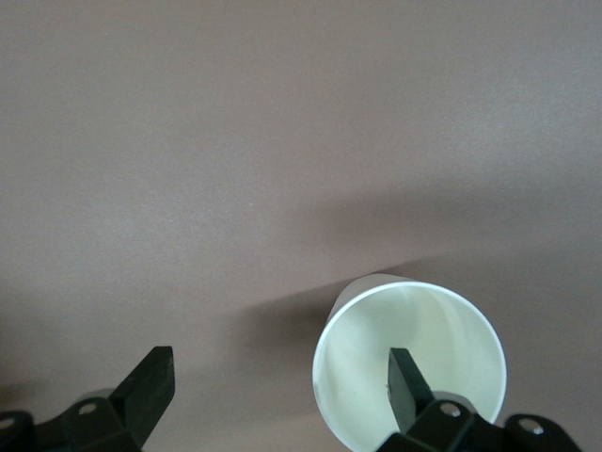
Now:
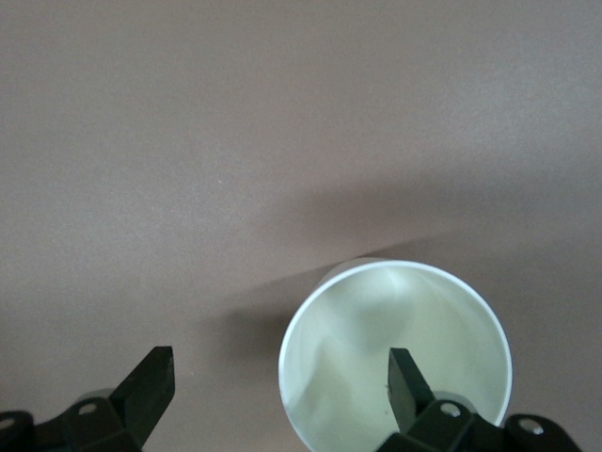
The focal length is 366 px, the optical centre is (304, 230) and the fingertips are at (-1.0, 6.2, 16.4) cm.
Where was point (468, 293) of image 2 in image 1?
[470, 309]
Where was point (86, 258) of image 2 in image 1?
[130, 269]
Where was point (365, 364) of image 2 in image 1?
[377, 369]
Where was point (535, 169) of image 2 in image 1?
[530, 181]
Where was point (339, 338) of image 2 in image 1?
[356, 346]
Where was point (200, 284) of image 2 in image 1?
[232, 295]
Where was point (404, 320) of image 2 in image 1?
[413, 331]
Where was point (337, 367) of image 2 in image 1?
[355, 371]
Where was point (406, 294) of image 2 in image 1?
[416, 308]
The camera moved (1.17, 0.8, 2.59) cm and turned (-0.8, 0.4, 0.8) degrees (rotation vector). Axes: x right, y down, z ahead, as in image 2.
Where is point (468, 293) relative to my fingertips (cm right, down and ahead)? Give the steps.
Same point in image 1: (470, 309)
Lens distortion: small
Without the rotation = (470, 309) rotated by (0.8, -0.4, -0.8) degrees = (468, 301)
Disparity in y = 301 - 293 = 8 px, too small to triangulate
Estimated depth ≈ 14.7 cm
Right of the camera = (x - centre x) * depth / focal length = (468 - 304) * 14.7 / 366 = 6.6 cm
Down from the camera = (y - centre y) * depth / focal length = (293 - 230) * 14.7 / 366 = 2.5 cm
Offset = (right, down, depth) - fingertips = (6.6, 2.5, 14.7) - (-1.0, 6.2, 16.4) = (7.6, -3.7, -1.7) cm
Between the fingers? no
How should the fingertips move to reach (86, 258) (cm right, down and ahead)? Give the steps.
Same point in image 1: (130, 269)
Lens distortion: small
Without the rotation = (130, 269) rotated by (0.8, -0.4, -0.8) degrees = (128, 266)
Disparity in x = 128 - 86 = 42 px
Pixels from centre = 128 - 304 = -176 px
Depth = (focal length * move right - pixels from centre * move ahead) / disparity = (366 * 1.17 - (-176) * 2.59) / 42 = (428.22 - (-455.84)) / 42 = 884.06 / 42 = 21.0 cm
Right of the camera = (x - centre x) * depth / focal length = (86 - 304) * 21.0 / 366 = -12.5 cm
Down from the camera = (y - centre y) * depth / focal length = (258 - 230) * 21.0 / 366 = 1.6 cm
Offset = (right, down, depth) - fingertips = (-12.5, 1.6, 21.0) - (-1.0, 6.2, 16.4) = (-11.5, -4.6, 4.6) cm
Between the fingers? no
